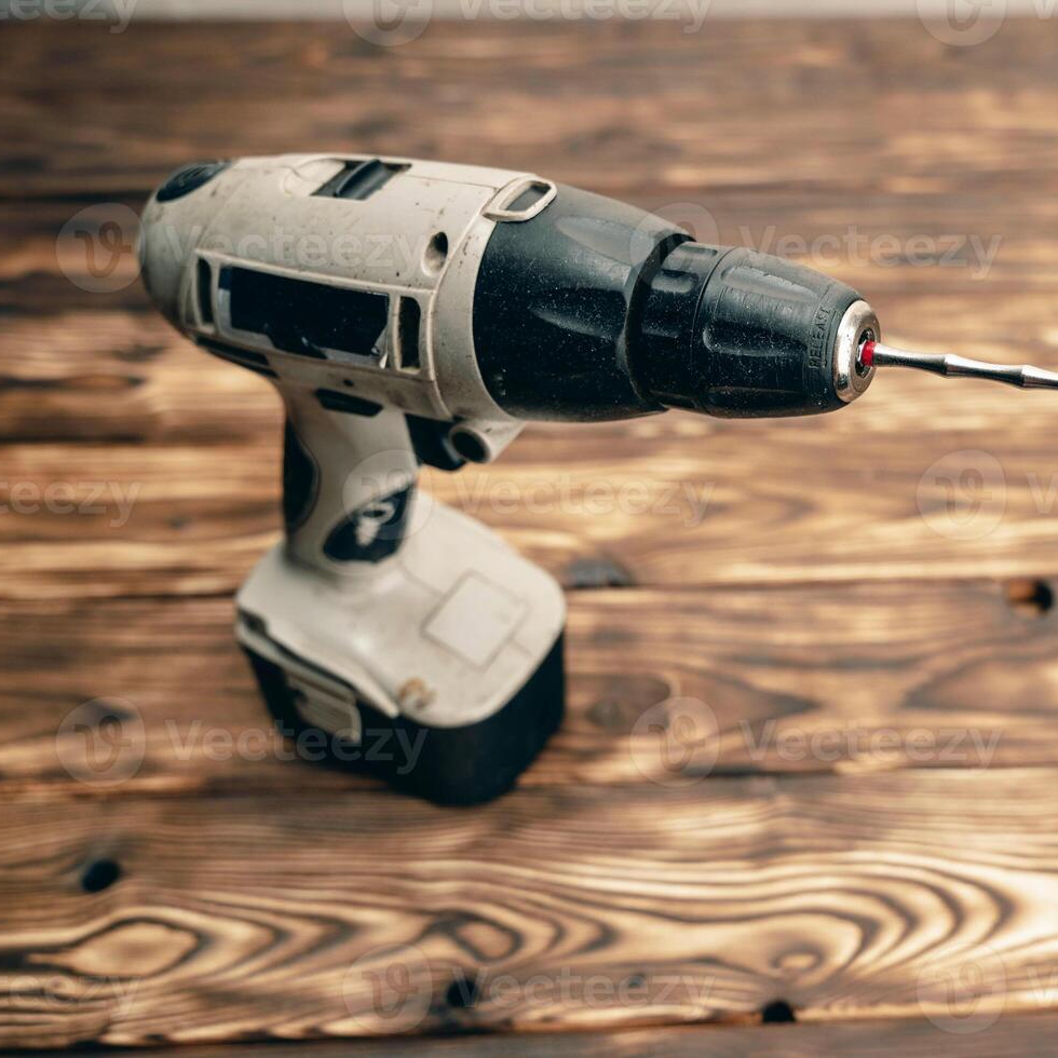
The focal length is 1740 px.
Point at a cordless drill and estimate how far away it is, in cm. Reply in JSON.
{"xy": [448, 392], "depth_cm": 49.5}
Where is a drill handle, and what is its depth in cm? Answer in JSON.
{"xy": [344, 480], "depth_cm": 56.2}
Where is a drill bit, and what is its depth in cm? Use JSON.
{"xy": [994, 370], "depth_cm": 43.7}
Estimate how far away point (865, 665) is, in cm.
65.6
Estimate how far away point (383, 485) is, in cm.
56.3
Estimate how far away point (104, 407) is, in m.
0.71
